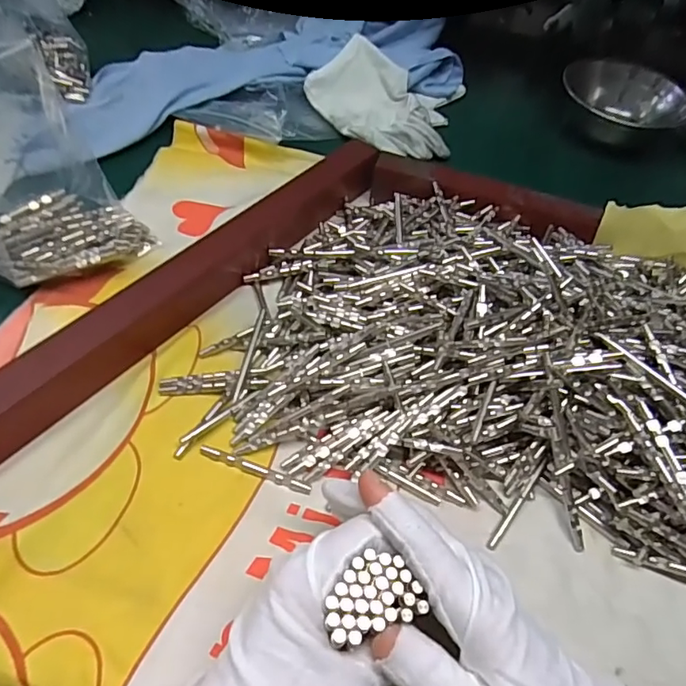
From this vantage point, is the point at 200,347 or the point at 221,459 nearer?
the point at 221,459

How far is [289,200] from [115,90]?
0.253 metres

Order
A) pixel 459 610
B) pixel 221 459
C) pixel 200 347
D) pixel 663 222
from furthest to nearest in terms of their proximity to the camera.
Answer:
pixel 663 222
pixel 200 347
pixel 221 459
pixel 459 610

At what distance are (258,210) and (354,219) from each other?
8.1cm

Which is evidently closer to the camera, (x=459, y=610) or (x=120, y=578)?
(x=459, y=610)

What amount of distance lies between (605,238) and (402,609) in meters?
0.335

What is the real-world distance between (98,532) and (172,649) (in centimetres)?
7.3

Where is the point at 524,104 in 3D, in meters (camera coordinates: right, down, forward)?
(0.239, -0.314, 0.705)

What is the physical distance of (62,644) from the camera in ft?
0.824

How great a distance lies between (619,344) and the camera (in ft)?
1.074

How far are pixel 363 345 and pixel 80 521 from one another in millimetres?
186

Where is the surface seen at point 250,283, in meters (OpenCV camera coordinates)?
(-0.068, -0.044, 0.396)

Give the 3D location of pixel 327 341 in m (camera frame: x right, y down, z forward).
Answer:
(-0.010, -0.001, 0.342)

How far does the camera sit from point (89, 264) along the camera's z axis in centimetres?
37.5

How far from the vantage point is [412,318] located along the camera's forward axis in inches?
13.40

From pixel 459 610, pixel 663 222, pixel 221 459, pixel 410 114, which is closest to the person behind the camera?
pixel 459 610

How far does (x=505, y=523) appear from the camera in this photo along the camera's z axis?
30.5 cm

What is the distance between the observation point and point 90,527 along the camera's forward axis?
284mm

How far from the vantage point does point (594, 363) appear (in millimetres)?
310

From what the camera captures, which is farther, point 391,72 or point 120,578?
point 391,72

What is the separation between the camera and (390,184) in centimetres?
44.2

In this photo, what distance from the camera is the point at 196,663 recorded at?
0.250 metres

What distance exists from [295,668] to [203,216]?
33.9cm
